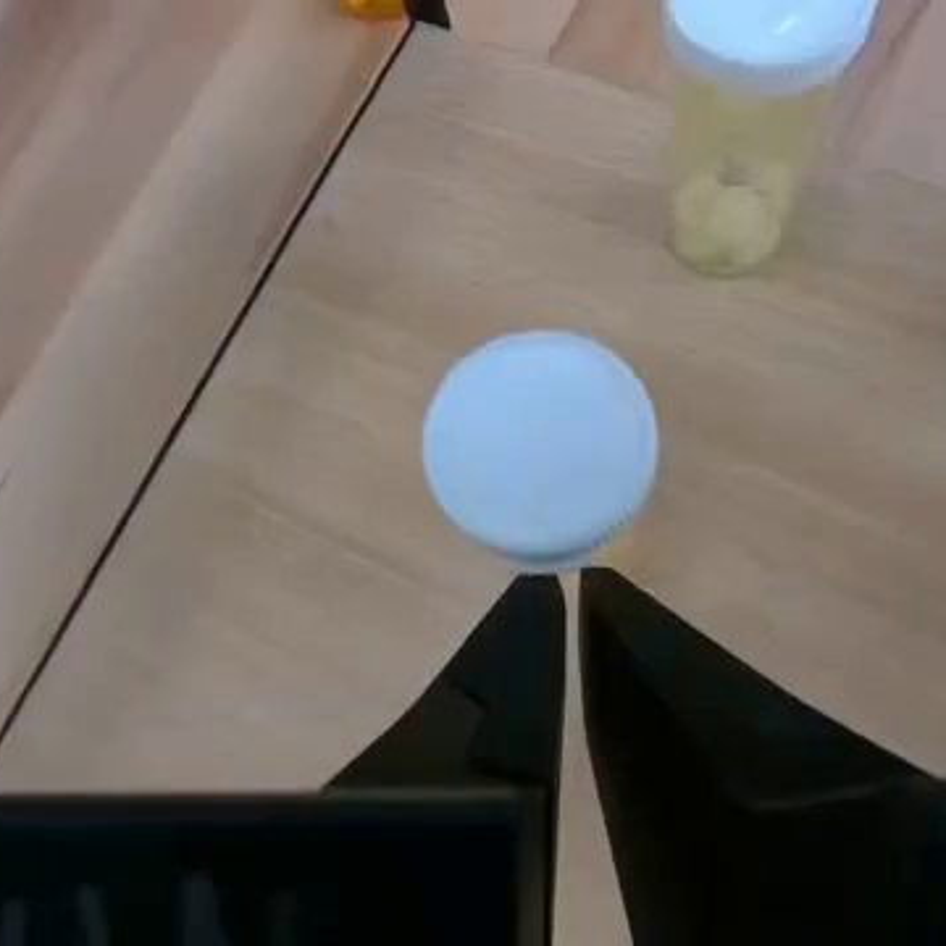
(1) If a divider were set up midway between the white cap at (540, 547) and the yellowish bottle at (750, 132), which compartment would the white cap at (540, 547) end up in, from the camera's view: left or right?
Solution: left
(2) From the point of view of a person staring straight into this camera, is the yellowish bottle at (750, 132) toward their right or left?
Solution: left
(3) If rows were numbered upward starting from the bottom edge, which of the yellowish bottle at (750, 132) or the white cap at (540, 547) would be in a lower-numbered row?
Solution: the white cap
